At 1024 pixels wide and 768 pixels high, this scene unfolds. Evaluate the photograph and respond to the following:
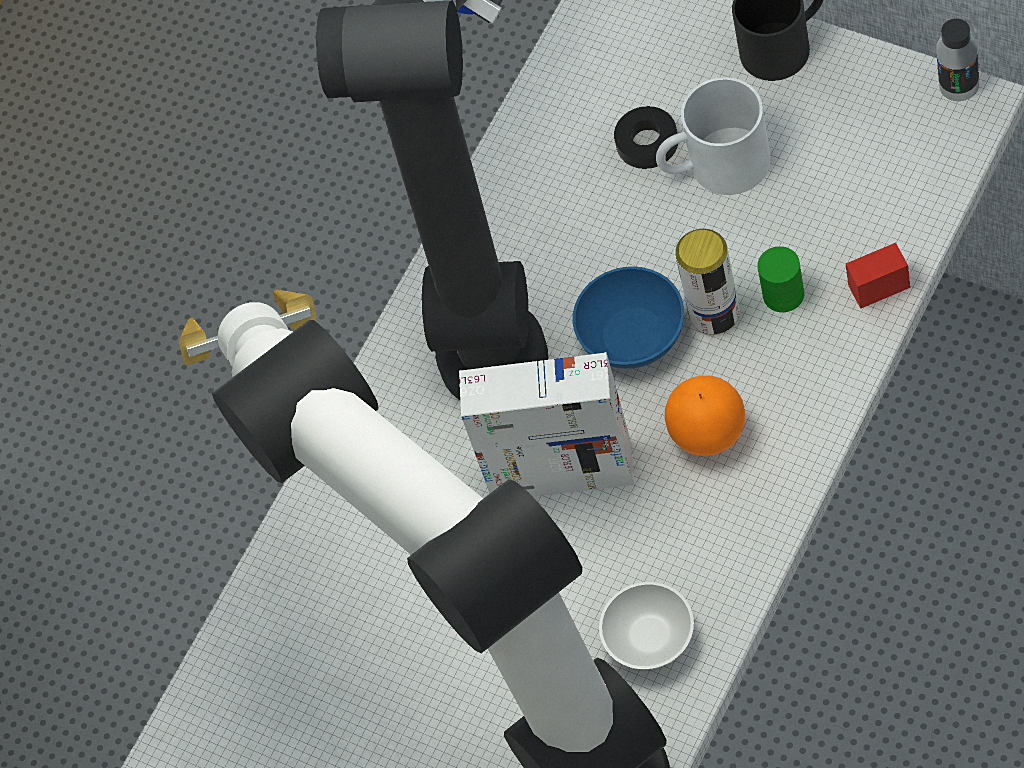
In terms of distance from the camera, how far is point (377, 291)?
430.5 centimetres

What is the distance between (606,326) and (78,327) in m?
1.223

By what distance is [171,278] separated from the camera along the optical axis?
4367 mm

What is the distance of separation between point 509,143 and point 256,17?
116.7 cm

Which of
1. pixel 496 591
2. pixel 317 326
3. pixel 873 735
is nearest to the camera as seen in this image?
pixel 496 591

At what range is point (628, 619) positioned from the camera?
3.179 metres

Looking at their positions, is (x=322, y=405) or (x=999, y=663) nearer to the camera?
(x=322, y=405)

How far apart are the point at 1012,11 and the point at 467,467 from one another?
839 millimetres

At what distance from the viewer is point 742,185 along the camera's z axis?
339.0 centimetres

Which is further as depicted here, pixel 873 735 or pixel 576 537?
pixel 873 735

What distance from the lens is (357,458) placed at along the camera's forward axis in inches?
111.62

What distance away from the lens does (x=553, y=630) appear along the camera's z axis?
9.230ft

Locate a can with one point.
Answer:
(707, 281)

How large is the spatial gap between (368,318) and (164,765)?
1204 mm

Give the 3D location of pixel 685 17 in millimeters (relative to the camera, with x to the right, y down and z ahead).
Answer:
(192, -405, 3522)

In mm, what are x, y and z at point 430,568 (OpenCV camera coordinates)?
(-70, 158, 2731)

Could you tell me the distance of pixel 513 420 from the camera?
312.2 cm

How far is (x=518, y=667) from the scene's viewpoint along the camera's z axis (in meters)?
2.833

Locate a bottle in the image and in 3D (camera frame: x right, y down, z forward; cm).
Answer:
(957,61), at (46.8, -33.9, 335.0)
